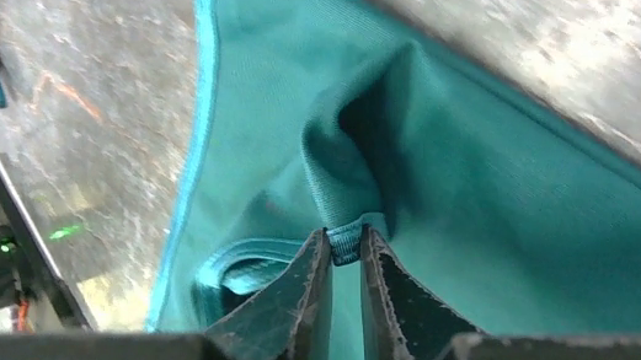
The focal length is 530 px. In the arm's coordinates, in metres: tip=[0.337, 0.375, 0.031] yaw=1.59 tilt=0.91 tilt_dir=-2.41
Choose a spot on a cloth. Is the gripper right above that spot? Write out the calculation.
Cloth: pixel (359, 129)
Going straight down, the gripper lands at: (347, 239)
Error right in the picture: about -0.007 m (measured parallel to the ground, though from here the point appears right of the landing spot)
Error up in the picture: about 0.028 m
Picture right, in the arm's axes = (cos(yaw), sin(yaw)) = (cos(1.59), sin(1.59)) = (-0.019, 1.000)
Picture up, in the arm's axes = (-sin(yaw), cos(yaw)) = (-1.000, -0.019)
Move = error right * picture right + error up * picture up = -0.007 * (-0.019, 1.000) + 0.028 * (-1.000, -0.019) = (-0.028, -0.008) m
Target = tip + move = (0.337, 0.375) + (-0.028, -0.008) = (0.309, 0.367) m
Length of the move = sqrt((-0.028)^2 + (-0.008)^2) = 0.029 m
Lined up (within 0.02 m)? 0.029 >= 0.02, so no
